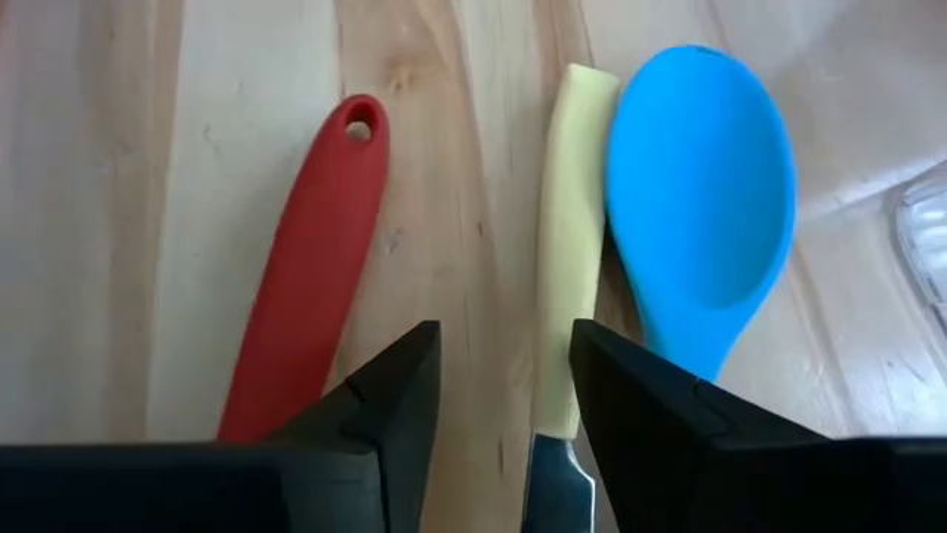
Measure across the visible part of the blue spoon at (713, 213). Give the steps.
Physical span: about 5.3 cm
Edges: (608, 213), (793, 213)
Span in pixels = 793 - 608 = 185 px
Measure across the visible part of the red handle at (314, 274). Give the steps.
Physical span: about 2.1 cm
Edges: (269, 260), (355, 287)
Span in pixels = sqrt((355 - 269)^2 + (287 - 260)^2) = 90 px
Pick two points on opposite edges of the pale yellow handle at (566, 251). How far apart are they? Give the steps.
Physical span: about 1.6 cm
Edges: (539, 248), (600, 255)
Span in pixels = sqrt((600 - 539)^2 + (255 - 248)^2) = 61 px
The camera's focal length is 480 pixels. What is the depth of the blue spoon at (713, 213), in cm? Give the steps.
Depth = focal length * physical span / span in pixels = 480 * 5.3 / 185 = 13.8 cm
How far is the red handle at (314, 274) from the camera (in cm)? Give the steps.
Depth = focal length * physical span / span in pixels = 480 * 2.1 / 90 = 11.2 cm
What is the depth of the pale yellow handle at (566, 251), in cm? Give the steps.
Depth = focal length * physical span / span in pixels = 480 * 1.6 / 61 = 12.6 cm
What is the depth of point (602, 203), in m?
0.13
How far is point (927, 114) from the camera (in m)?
0.18
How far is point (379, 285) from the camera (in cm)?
13.0
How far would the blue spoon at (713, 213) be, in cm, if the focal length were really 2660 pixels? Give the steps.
Depth = focal length * physical span / span in pixels = 2660 * 5.3 / 185 = 76.2 cm
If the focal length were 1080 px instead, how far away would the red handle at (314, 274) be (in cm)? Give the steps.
Depth = focal length * physical span / span in pixels = 1080 * 2.1 / 90 = 25.2 cm
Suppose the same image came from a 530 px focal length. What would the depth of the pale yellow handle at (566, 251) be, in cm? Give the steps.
Depth = focal length * physical span / span in pixels = 530 * 1.6 / 61 = 13.9 cm
